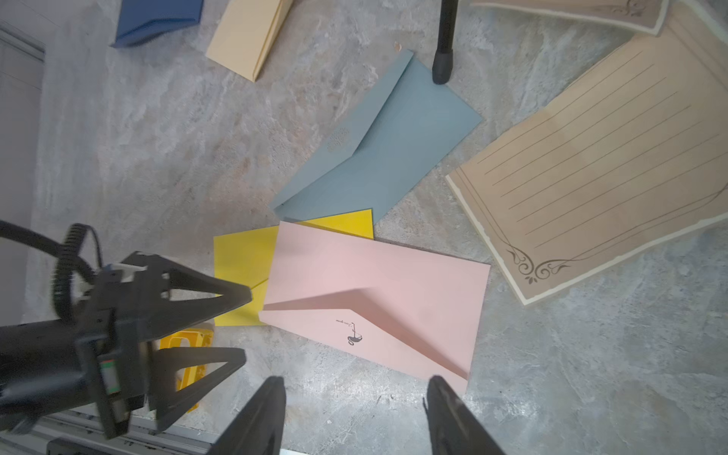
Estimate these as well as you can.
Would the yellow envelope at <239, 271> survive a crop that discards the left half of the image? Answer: No.
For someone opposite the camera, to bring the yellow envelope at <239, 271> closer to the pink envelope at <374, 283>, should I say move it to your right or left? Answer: Left.
